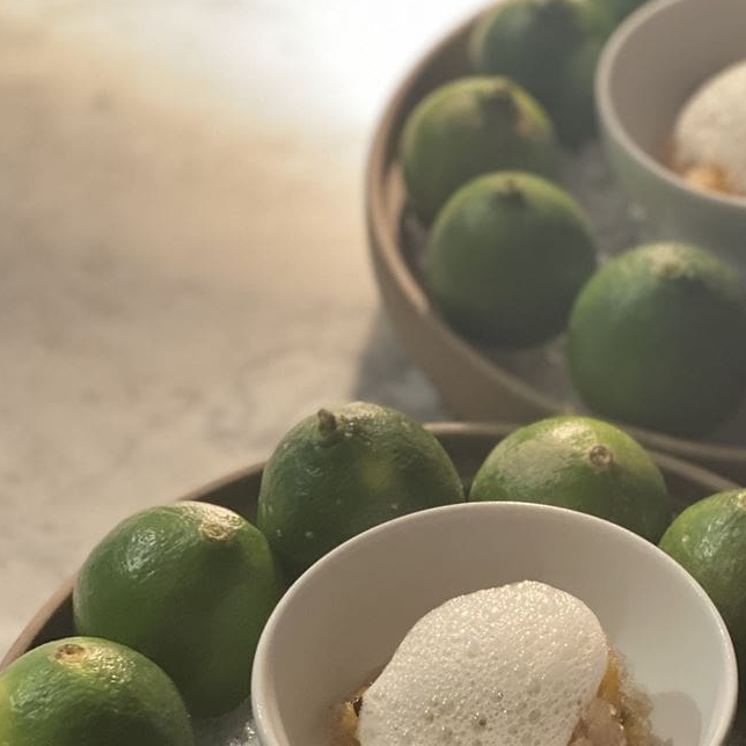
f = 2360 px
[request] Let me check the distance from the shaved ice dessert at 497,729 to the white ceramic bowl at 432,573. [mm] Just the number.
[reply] 56
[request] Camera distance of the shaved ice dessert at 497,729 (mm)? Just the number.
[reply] 509
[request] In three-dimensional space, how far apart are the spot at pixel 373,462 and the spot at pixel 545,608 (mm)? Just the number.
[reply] 59
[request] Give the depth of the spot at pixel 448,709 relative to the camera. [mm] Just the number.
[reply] 511
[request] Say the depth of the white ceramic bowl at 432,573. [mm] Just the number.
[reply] 552
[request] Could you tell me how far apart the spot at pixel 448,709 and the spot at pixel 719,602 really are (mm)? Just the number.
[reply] 69
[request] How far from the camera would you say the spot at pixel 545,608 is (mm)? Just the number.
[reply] 521
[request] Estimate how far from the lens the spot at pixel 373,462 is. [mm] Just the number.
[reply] 549
